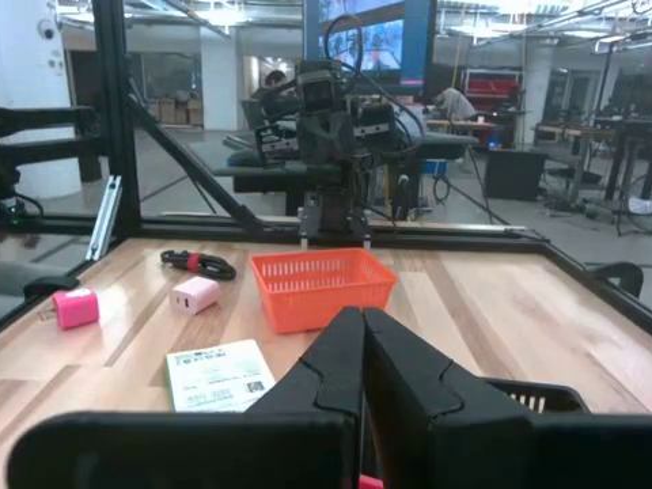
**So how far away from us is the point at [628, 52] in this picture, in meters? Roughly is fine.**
about 3.41 m

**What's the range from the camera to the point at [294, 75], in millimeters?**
about 598 mm

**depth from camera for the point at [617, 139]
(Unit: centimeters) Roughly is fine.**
about 351 cm

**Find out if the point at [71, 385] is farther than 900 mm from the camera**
no

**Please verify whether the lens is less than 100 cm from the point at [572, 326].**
yes

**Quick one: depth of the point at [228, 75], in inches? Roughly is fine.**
about 134 in

